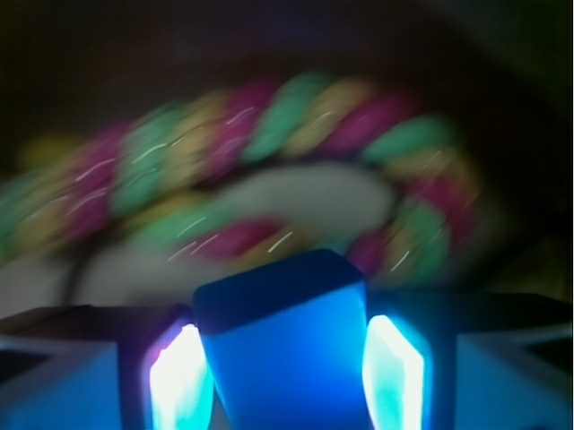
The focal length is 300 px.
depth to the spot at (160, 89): 8 centimetres
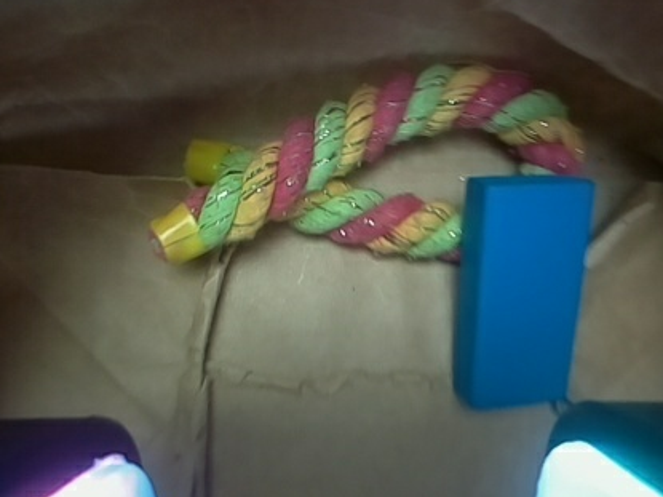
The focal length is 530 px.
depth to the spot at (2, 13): 6 centimetres
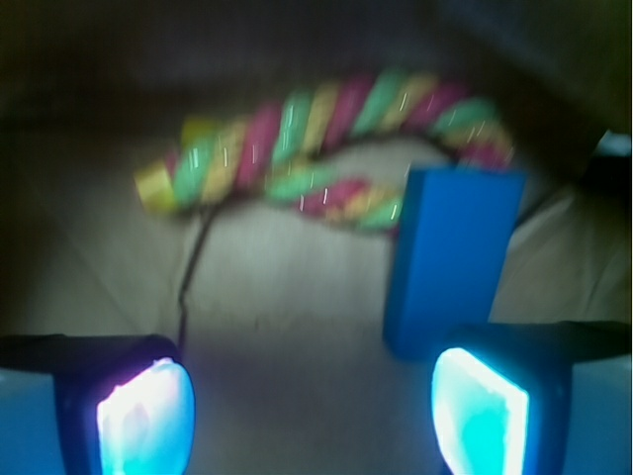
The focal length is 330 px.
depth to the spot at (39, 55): 9 centimetres
